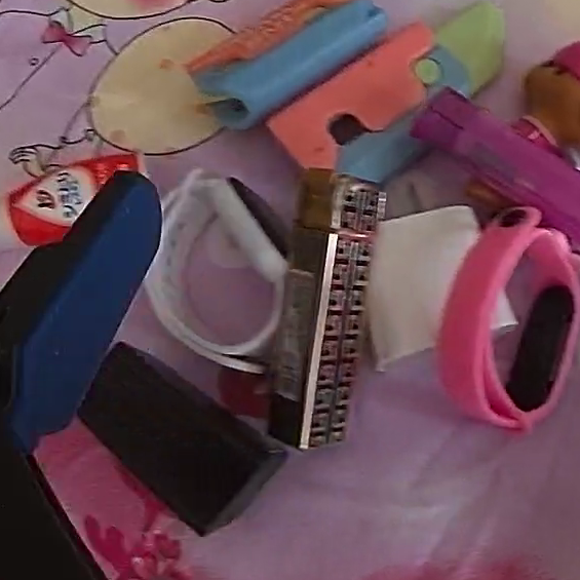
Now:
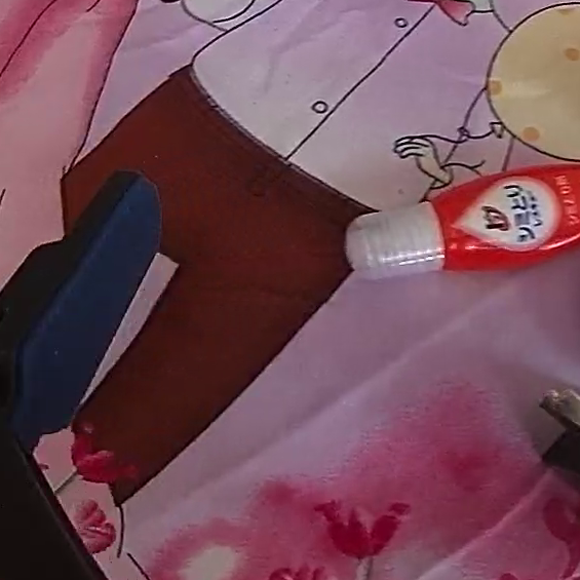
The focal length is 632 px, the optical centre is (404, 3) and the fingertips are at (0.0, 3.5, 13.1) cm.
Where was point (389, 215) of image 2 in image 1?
out of view
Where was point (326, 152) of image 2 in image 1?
out of view
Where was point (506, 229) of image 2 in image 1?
[53, 207]
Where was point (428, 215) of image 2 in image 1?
[3, 200]
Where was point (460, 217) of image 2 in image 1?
[20, 199]
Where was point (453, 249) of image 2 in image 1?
[17, 225]
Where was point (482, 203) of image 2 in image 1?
[38, 188]
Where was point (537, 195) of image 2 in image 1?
[79, 179]
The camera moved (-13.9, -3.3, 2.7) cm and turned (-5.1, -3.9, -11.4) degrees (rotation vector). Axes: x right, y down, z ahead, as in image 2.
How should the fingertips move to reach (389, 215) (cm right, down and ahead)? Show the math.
In image 1: out of view, so can't triangulate
Depth by eye ≈ 16.2 cm
Right of the camera ≈ -0.4 cm
Down from the camera ≈ 5.6 cm
From the fingertips = (right, down, depth) − fingertips = (-0.4, 5.6, 16.2) − (0.0, 3.5, 13.1) = (-0.4, 2.1, 3.1) cm
Would closing now pinch that exact spot? no
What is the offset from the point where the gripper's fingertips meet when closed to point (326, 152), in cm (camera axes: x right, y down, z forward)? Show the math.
In image 1: out of view, so can't triangulate
Depth by eye ≈ 18.2 cm
Right of the camera = (x − centre x) × depth / focal length = (326 − 404) × 18.2 / 632 = -2.2 cm
Down from the camera = (y − centre y) × depth / focal length = (152 − 3) × 18.2 / 632 = 4.3 cm
From the fingertips = (right, down, depth) − fingertips = (-2.2, 4.3, 18.2) − (0.0, 3.5, 13.1) = (-2.2, 0.8, 5.1) cm
Would closing now pinch that exact spot? no
